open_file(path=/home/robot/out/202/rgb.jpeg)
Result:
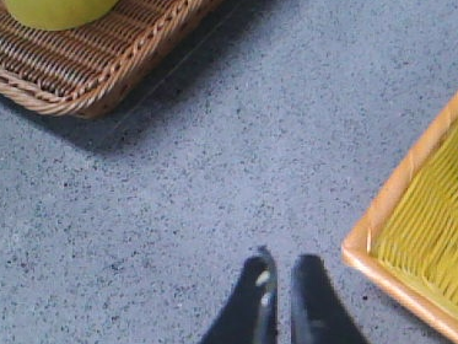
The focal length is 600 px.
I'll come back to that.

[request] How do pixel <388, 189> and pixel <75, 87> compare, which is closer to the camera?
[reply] Pixel <388, 189>.
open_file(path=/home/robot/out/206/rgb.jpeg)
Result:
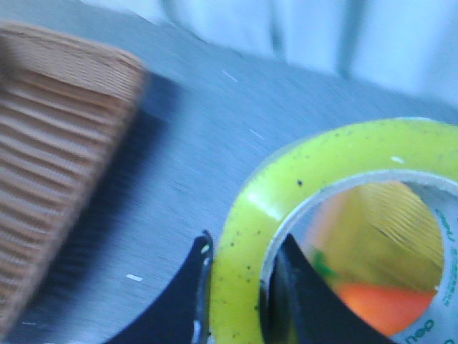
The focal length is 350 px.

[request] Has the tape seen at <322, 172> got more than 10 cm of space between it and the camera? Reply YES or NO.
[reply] NO.
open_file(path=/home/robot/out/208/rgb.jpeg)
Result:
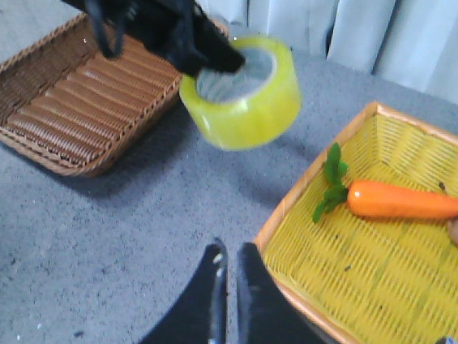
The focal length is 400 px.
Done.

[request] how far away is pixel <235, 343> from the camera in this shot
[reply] 38.4 cm.
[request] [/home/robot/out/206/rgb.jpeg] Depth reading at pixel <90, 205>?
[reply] 41.2 cm.
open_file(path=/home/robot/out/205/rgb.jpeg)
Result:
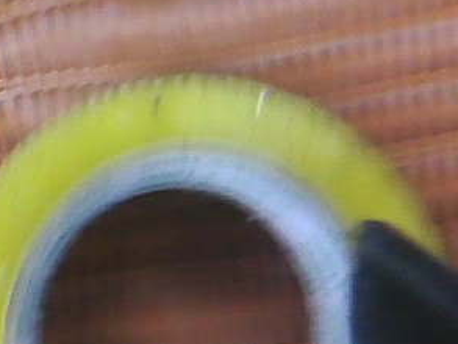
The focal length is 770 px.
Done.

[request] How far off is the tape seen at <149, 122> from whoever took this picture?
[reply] 18.0 cm.
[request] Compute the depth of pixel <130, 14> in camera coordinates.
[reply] 23.4 cm.
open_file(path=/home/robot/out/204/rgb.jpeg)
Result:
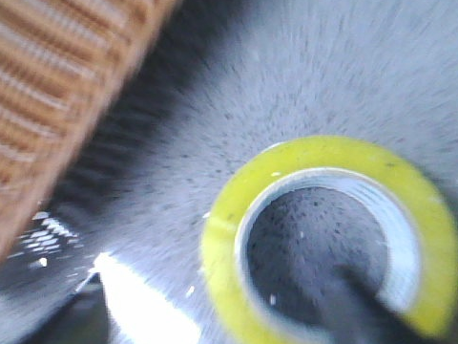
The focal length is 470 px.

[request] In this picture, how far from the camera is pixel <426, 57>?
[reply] 27.0 cm.
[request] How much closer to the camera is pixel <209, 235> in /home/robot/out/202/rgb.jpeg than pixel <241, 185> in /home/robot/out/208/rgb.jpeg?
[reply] 8.8 cm.
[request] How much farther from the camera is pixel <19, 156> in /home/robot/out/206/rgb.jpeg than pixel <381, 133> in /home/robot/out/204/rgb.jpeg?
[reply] 16.8 cm.
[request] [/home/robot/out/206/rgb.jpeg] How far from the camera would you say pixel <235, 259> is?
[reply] 8.7 cm.
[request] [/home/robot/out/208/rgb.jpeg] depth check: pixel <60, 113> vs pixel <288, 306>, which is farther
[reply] Pixel <60, 113>.
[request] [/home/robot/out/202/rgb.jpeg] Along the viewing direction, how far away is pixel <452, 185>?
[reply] 38.6 cm.
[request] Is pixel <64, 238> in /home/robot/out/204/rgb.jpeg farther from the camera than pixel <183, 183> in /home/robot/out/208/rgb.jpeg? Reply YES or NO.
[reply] NO.
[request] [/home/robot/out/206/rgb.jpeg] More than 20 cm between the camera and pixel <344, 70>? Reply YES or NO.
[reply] YES.
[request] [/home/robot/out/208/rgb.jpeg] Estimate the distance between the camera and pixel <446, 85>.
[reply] 59.9 cm.
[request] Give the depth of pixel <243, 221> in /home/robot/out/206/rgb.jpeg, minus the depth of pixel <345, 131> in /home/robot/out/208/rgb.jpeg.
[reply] -39.1 cm.
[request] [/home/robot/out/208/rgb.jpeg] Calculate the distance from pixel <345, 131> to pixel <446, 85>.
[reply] 23.6 cm.
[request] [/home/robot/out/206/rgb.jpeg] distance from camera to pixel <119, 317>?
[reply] 35.5 cm.
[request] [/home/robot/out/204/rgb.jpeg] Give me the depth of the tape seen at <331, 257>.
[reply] 25.8 cm.
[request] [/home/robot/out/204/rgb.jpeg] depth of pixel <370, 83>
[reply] 27.1 cm.
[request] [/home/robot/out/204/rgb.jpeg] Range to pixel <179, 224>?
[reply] 26.8 cm.
